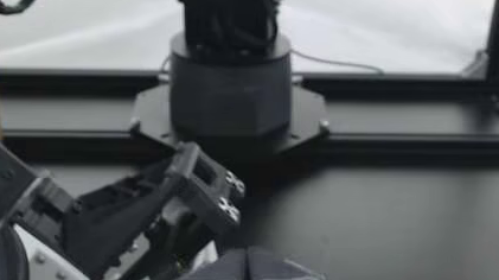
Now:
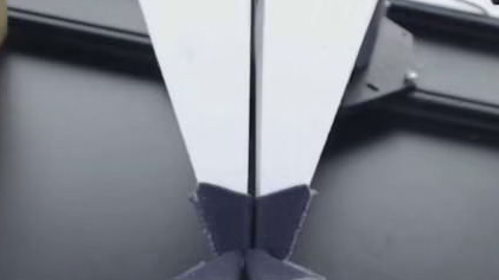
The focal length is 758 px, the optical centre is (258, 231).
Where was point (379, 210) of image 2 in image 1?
[314, 221]
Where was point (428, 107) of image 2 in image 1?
[344, 145]
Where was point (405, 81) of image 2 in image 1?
[320, 128]
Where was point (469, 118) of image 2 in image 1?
[377, 147]
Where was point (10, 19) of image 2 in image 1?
[5, 138]
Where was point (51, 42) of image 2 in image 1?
[40, 149]
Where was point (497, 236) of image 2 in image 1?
[408, 224]
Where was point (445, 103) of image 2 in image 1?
[355, 139]
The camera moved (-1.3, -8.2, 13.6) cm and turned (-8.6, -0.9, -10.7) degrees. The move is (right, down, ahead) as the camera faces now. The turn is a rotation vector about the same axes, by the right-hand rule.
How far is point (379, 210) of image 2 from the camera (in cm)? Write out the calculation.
Match in image 1: (314, 221)
Lens distortion: small
Corrected for the turn = (314, 221) rotated by (8.6, 0.9, 10.7) degrees = (338, 119)
Disparity in y = 119 − 210 = -91 px
Pixels from centre = 119 − 231 = -112 px
Depth = (focal length × move down − pixels from centre × move ahead) / disparity = (758 × (-8.2) − (-112) × 13.6) / (-91) = (-6215.6 − (-1523.2)) / (-91) = -4692.4 / (-91) = 51.6 cm
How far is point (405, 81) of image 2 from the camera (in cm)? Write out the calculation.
Match in image 1: (320, 128)
Lens distortion: small
Corrected for the turn = (320, 128) rotated by (8.6, 0.9, 10.7) degrees = (364, 24)
Disparity in y = 24 − 81 = -57 px
Pixels from centre = 24 − 231 = -207 px
Depth = (focal length × move down − pixels from centre × move ahead) / disparity = (758 × (-8.2) − (-207) × 13.6) / (-57) = (-6215.6 − (-2815.2)) / (-57) = -3400.4 / (-57) = 59.7 cm
